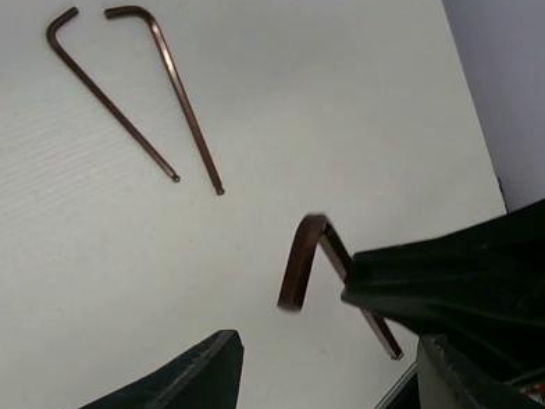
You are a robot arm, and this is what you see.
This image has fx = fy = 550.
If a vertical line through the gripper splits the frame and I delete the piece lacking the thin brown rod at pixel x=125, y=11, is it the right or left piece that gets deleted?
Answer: Right.
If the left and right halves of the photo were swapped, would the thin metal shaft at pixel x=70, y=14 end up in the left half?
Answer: No.
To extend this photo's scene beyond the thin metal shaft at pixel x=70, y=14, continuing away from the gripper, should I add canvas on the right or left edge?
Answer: Left.
